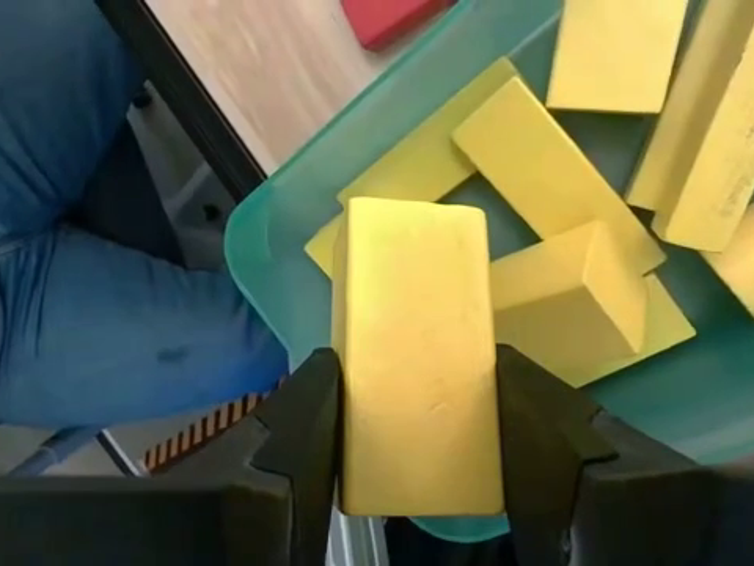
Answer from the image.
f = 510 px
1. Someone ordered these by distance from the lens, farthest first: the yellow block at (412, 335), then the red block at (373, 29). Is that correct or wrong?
wrong
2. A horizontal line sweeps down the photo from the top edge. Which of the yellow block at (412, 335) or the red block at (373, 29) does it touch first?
the red block
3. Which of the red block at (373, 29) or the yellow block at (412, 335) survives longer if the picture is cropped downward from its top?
the yellow block
